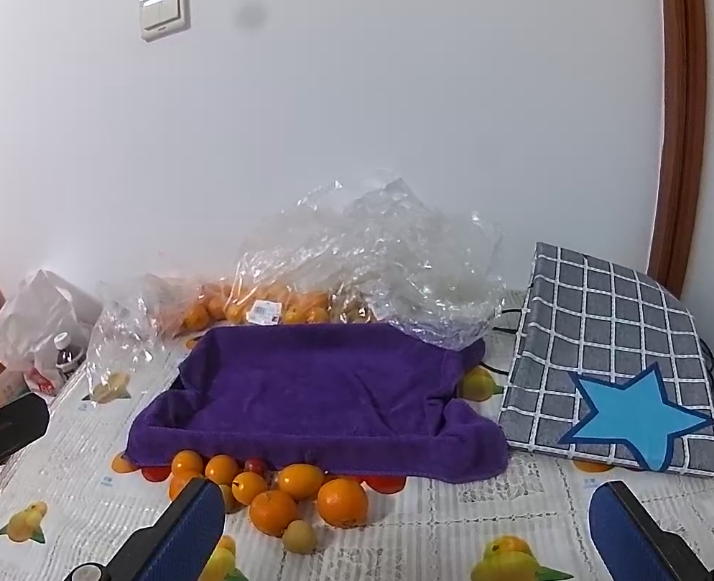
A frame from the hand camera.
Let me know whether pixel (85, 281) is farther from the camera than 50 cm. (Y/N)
Y
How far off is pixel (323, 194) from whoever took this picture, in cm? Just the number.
69.3
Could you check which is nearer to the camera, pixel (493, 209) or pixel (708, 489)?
pixel (708, 489)
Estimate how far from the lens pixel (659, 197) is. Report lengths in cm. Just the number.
60.7
